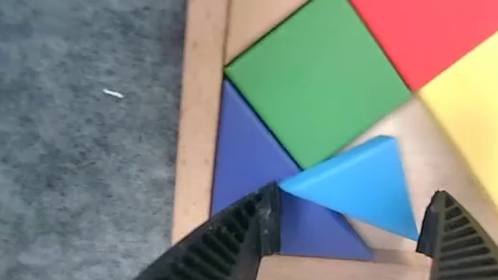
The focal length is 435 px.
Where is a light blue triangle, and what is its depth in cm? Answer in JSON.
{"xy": [363, 189], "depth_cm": 12.1}
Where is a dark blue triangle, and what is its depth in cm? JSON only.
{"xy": [243, 170], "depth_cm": 11.9}
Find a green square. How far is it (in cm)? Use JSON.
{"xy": [314, 76], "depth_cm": 11.4}
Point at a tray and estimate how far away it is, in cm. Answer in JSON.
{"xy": [208, 43], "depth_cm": 10.8}
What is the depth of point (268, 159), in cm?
11.8
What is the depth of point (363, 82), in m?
0.12
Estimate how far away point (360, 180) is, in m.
0.12
